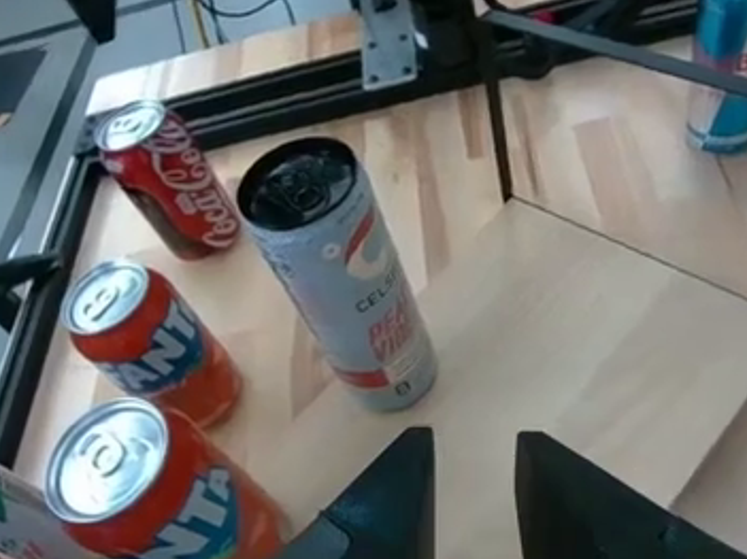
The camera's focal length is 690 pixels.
If a hook dragged the red can at (147,149) horizontally until it lined up with the picture's centre, would it move right or left?

Right.

In an unmirrored copy of the camera image, which side of the red can at (147,149) would the tall can at (305,194) appear on: left or right?

Right.

